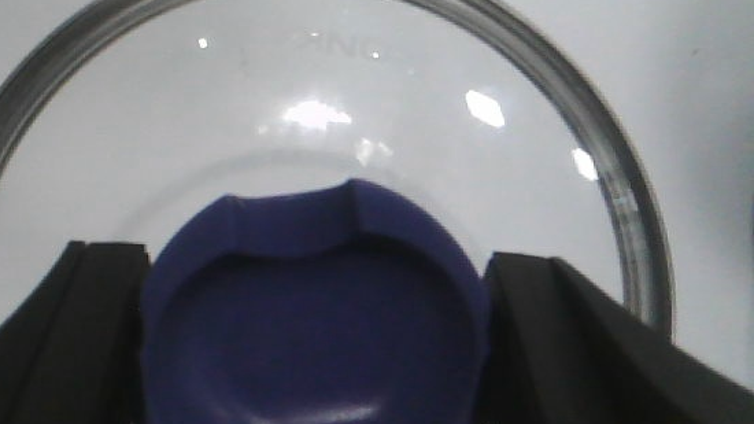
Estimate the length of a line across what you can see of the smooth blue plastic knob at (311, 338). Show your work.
Physical size ~ 4.7 cm
Endpoints: (143, 338), (485, 338)
Size in pixels = 485 - 143 = 342 px
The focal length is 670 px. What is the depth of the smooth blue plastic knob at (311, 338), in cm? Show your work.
Depth = focal length * physical size / size in pixels = 670 * 4.7 / 342 = 9.2 cm
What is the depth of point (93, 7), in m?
0.168
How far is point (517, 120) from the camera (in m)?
0.256
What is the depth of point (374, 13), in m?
0.251
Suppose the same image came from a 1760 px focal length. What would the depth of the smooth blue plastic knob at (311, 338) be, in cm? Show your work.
Depth = focal length * physical size / size in pixels = 1760 * 4.7 / 342 = 24.2 cm
